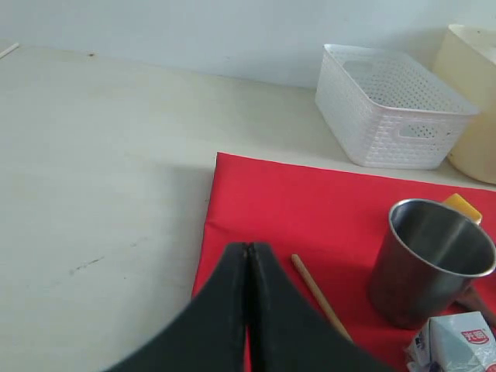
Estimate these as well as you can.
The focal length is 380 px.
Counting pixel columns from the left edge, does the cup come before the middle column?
no
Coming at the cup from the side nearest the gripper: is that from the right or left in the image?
left
